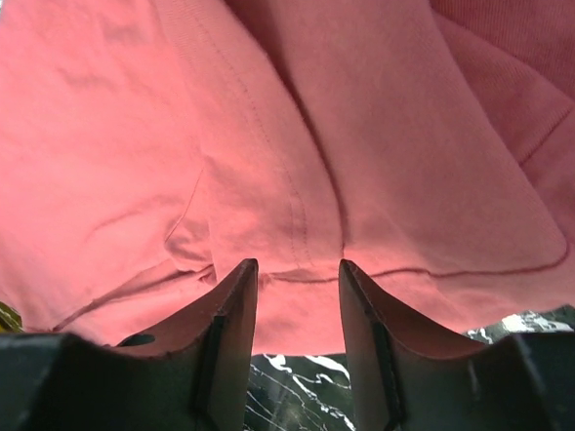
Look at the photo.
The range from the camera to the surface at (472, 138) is 112 mm.
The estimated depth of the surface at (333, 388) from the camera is 278 mm.
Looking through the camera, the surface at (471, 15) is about 111 mm away.
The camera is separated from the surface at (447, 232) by 130 mm.
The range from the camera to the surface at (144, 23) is 153 mm.
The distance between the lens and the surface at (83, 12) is 163 mm.
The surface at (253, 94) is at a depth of 136 mm.
